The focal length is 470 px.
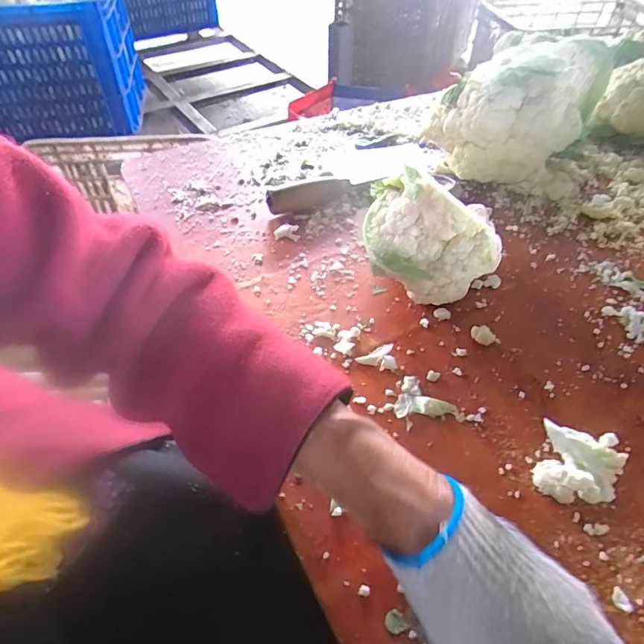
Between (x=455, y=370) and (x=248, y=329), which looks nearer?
(x=248, y=329)

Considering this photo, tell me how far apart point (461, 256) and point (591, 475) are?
167 millimetres

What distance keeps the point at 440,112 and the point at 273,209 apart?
0.223 metres

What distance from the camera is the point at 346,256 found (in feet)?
1.547

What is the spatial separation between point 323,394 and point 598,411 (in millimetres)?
242

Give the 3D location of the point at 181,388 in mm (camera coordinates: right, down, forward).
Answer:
(-75, 36, 250)

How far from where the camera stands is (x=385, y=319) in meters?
0.414

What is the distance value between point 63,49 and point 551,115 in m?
0.990

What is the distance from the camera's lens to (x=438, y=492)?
21.1 cm

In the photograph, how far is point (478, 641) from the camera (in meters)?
0.189

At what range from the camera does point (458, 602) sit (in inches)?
7.51

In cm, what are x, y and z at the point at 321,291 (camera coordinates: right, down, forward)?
(0.0, -2.9, 43.7)

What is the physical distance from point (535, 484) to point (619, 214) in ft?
1.161

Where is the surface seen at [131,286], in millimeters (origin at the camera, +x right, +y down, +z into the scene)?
(-102, -19, 251)

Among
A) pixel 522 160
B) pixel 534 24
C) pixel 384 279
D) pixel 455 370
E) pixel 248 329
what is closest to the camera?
pixel 248 329

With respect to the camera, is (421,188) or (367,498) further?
(421,188)

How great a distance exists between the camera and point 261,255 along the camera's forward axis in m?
0.470

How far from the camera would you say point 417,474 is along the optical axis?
21.5 centimetres

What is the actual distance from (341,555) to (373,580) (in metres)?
0.023

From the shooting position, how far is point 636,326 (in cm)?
40.3

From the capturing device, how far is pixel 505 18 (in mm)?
1464

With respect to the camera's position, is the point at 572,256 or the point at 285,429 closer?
the point at 285,429

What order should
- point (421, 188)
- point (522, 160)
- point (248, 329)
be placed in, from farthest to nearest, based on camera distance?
point (522, 160) → point (421, 188) → point (248, 329)
